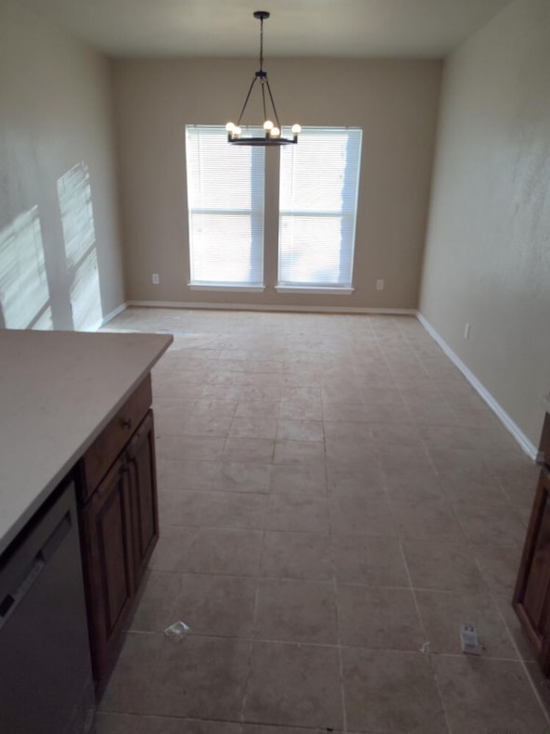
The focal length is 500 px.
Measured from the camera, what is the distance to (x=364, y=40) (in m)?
4.41

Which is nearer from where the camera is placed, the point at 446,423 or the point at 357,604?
the point at 357,604

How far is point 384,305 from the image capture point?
596cm

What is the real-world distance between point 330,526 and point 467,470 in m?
0.98

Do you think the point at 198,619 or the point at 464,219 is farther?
the point at 464,219

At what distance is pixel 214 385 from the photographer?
3.86 m

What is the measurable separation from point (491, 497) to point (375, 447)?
0.70 meters

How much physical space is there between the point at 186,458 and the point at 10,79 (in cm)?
294

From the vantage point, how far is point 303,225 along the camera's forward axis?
18.8 ft

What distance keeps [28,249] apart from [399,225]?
12.7 ft

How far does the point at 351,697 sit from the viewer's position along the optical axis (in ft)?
5.06

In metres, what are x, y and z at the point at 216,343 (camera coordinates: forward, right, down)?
(4.83, -0.57, -0.23)

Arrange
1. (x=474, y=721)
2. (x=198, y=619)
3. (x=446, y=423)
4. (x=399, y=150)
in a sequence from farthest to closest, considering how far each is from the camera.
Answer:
(x=399, y=150)
(x=446, y=423)
(x=198, y=619)
(x=474, y=721)

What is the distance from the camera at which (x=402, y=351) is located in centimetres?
476

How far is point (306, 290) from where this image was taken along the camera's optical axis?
19.5ft

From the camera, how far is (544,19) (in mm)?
2949

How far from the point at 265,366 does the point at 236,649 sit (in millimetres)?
2772

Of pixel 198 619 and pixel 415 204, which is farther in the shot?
pixel 415 204

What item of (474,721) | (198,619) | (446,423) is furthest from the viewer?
(446,423)

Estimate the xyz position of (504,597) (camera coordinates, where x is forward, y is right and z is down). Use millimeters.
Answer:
(1935, 884, 888)

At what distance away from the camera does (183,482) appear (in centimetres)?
262

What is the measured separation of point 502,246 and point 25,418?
130 inches

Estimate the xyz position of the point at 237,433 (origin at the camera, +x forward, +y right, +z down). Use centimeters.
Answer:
(315, -24, 42)
